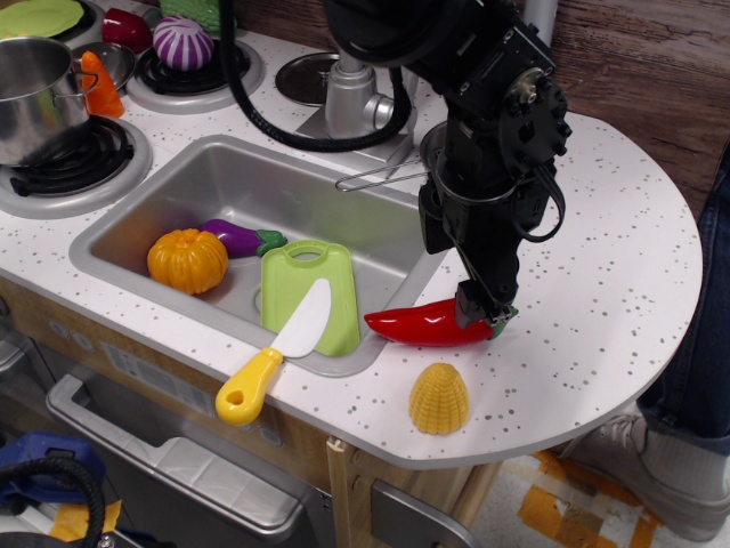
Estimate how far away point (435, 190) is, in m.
0.392
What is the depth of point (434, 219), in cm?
40.4
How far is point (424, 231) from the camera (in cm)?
41.5
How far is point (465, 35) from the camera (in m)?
0.231
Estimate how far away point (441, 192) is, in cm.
37.4
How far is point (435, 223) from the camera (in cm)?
40.8
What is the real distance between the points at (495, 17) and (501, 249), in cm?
14.3
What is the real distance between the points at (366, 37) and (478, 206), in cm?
14.2
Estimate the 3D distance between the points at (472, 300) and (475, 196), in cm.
6.4
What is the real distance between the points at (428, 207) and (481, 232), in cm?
4.9
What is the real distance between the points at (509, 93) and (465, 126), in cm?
3.7
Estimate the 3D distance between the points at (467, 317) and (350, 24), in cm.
20.5
